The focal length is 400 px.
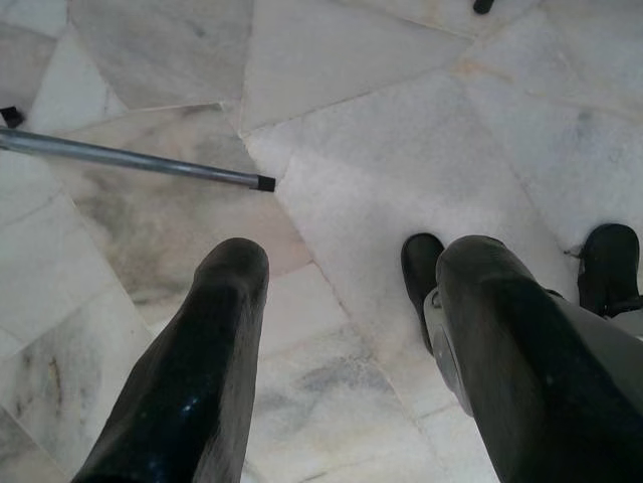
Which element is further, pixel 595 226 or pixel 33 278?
pixel 33 278

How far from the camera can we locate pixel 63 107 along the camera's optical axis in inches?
24.84

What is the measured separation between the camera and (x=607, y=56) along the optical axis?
55.4cm

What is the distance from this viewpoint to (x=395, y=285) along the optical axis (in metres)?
0.605

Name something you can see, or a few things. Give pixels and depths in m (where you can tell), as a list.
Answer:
- grey metal rod [130,161]
- marble floor [362,120]: 0.590 m

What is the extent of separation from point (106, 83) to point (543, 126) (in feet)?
2.167

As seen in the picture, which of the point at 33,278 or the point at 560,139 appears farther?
the point at 33,278

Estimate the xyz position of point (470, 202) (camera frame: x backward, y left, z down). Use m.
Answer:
(-0.587, -0.215, -0.057)

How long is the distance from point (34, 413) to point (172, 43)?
26.05 inches

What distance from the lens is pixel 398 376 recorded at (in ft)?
2.010

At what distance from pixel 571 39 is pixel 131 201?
0.691m

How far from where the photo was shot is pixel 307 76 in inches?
23.24

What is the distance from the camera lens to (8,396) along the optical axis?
0.689 meters

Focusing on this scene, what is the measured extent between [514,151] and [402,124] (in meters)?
0.166

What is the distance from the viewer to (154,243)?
632 mm

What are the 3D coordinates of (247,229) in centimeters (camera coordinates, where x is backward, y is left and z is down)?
(-61.6, 11.7, -1.8)

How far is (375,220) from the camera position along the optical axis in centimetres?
60.1
